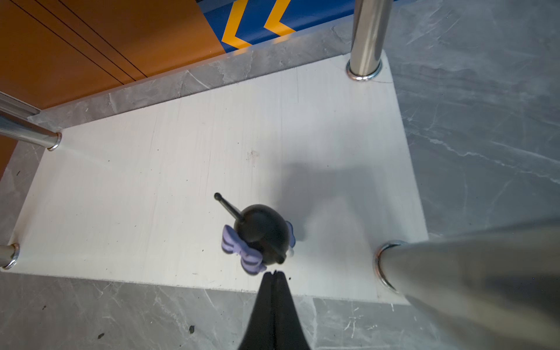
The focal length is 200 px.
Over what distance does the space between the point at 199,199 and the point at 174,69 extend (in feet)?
1.06

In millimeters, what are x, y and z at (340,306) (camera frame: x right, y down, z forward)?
(65, 124, 188)

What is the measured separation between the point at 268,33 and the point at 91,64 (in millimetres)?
378

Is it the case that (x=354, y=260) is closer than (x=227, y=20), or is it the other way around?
(x=354, y=260)

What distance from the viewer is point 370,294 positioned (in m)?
0.13

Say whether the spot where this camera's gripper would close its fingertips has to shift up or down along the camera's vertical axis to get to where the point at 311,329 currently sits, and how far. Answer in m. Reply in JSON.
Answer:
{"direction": "down", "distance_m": 0.094}

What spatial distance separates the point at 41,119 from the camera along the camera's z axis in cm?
49.7

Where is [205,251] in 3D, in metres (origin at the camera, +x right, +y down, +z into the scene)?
(-0.061, 0.070, 0.177)

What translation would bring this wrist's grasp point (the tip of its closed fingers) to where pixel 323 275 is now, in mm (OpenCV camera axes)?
(38, 22, 48)

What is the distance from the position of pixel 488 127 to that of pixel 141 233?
365mm

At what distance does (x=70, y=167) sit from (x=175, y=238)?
226 mm

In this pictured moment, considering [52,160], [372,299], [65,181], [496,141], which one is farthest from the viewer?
[52,160]

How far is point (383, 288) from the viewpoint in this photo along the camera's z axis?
0.424 feet

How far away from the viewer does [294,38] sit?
1.019 ft

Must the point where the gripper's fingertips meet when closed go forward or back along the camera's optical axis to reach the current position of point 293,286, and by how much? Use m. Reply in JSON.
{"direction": "forward", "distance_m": 0.052}

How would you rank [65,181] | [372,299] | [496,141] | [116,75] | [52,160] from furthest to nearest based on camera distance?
[116,75] > [52,160] > [65,181] > [496,141] > [372,299]

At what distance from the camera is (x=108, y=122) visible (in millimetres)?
285

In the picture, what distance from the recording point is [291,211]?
0.16 m

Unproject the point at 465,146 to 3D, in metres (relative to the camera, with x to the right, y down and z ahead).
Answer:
(0.190, -0.021, 0.194)

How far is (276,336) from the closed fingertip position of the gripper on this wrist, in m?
0.03

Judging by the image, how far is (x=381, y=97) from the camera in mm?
168

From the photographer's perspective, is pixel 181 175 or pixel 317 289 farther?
pixel 181 175

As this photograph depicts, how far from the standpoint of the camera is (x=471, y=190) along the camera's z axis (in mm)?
182

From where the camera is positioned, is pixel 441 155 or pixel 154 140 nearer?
pixel 441 155

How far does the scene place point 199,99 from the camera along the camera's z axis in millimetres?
238

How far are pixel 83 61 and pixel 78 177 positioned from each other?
288mm

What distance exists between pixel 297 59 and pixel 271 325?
31.1cm
